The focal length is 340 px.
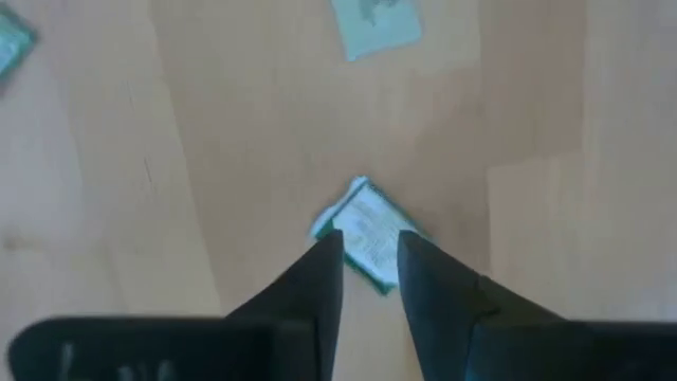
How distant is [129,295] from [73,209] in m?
0.048

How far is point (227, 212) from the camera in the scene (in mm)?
159

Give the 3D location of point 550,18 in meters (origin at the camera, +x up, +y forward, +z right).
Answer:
(0.075, 0.149, 0.093)

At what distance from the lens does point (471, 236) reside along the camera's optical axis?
0.168m

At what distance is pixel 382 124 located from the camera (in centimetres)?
15.5

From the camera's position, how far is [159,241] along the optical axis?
16.1 cm

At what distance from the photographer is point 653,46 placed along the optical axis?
0.503 feet

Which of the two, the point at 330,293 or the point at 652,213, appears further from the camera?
the point at 652,213

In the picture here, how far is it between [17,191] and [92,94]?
0.188ft

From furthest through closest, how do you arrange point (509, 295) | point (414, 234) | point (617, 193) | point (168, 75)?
point (617, 193)
point (168, 75)
point (414, 234)
point (509, 295)

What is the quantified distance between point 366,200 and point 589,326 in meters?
0.123

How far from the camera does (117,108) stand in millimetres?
148

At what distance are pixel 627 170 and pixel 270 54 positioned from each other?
0.178 metres

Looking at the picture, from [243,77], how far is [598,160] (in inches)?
6.69

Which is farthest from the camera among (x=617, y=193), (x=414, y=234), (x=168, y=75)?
(x=617, y=193)

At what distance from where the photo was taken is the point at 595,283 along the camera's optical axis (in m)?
0.177

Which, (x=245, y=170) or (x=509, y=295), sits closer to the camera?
(x=509, y=295)

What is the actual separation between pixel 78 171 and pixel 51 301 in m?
0.067

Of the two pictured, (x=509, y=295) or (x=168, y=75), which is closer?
(x=509, y=295)

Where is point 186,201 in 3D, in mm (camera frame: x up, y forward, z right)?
(-5, 157, -69)

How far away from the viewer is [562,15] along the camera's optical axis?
0.487 ft

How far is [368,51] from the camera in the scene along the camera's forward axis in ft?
0.486

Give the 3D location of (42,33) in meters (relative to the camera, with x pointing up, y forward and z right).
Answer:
(0.065, 0.141, -0.122)
